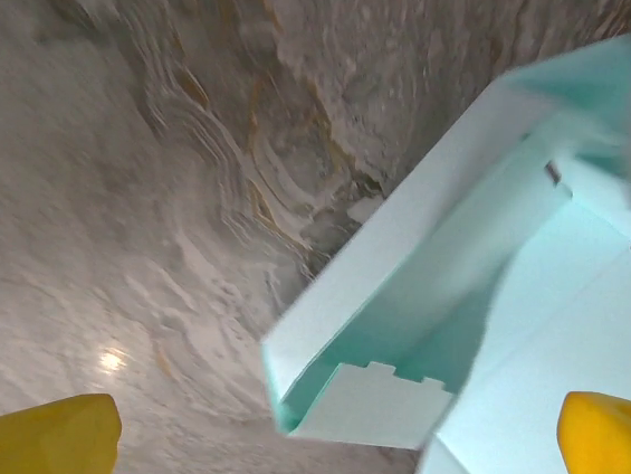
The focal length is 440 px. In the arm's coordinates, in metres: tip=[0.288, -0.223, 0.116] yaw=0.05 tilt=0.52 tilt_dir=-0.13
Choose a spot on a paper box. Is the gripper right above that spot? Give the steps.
Paper box: pixel (495, 293)
Where the gripper would land: (207, 228)
Error right in the image ≈ 0.142 m
Error up in the image ≈ -0.064 m
Image right, in the arm's axes = (cos(yaw), sin(yaw)) = (cos(0.05), sin(0.05)) = (0.999, 0.050)
Image up, in the arm's axes = (-sin(yaw), cos(yaw)) = (-0.050, 0.999)
Move = error right · image right + error up · image up = 0.142 · (0.999, 0.050) + (-0.064) · (-0.050, 0.999) = (0.145, -0.057) m
Target = tip + move = (0.288, -0.223) + (0.145, -0.057) = (0.433, -0.280) m
Distance to move = √(0.145² + (-0.057)²) = 0.156 m
Lined up (within 0.02 m)? 0.156 ≥ 0.02, so no
